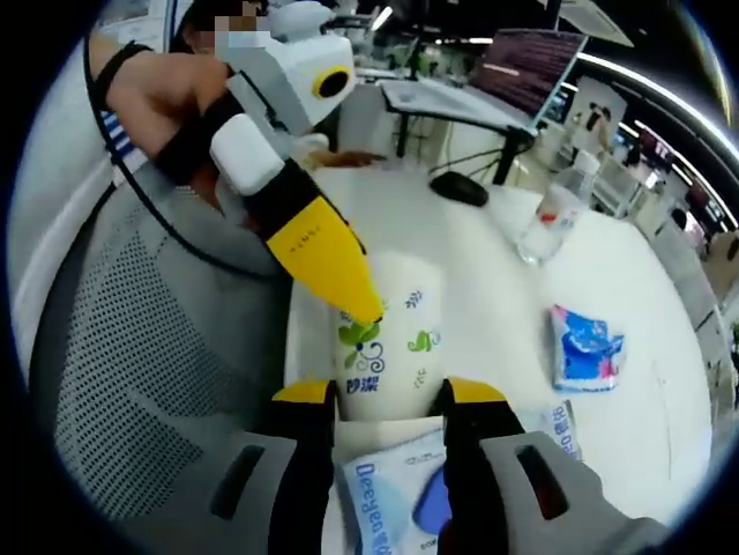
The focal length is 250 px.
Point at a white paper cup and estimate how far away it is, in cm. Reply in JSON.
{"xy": [387, 330], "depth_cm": 10.4}
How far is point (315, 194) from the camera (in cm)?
7.9
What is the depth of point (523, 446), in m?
0.049
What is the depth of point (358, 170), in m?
0.404
